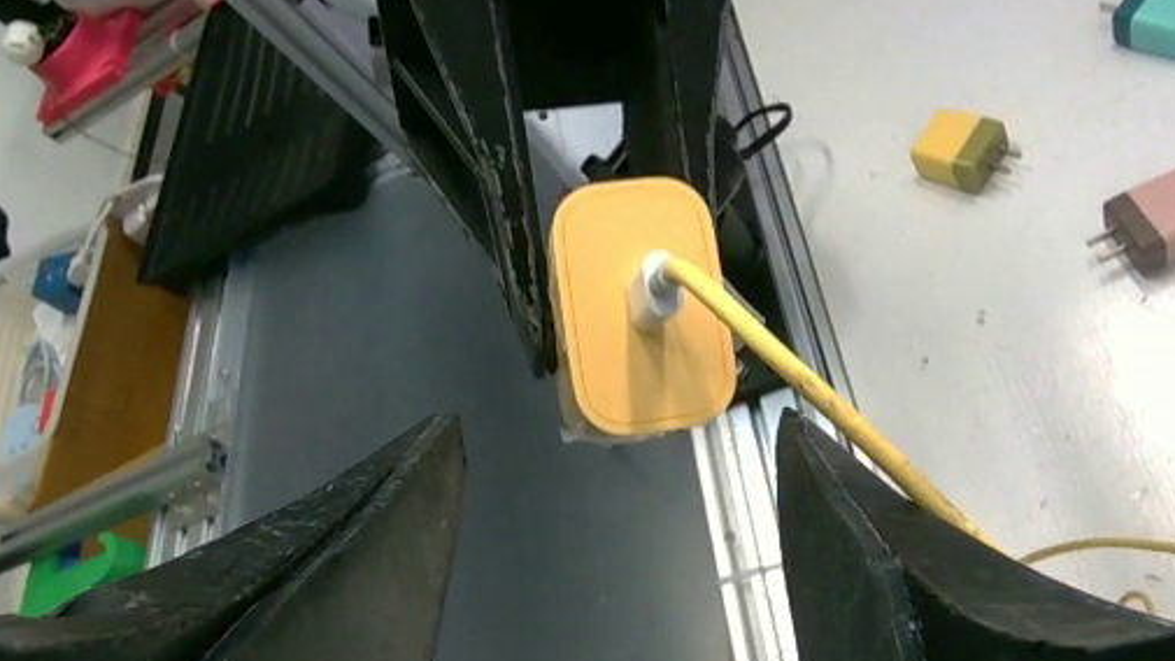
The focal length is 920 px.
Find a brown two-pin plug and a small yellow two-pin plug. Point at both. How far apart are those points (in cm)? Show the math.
Brown two-pin plug: pixel (1162, 222), depth ~ 47.7 cm
Small yellow two-pin plug: pixel (962, 147), depth ~ 55.6 cm
Gap across the image ~ 9.6 cm
Depth gap = 55.6 - 47.7 = 7.9 cm
Total distance = sqrt(gap across the image**2 + depth gap**2) = sqrt(9.6**2 + 7.9**2) = 12.4 cm
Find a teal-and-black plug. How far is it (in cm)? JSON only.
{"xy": [1169, 10], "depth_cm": 53.7}
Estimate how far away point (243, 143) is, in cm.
95.1
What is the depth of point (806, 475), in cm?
11.5
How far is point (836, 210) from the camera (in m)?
0.612
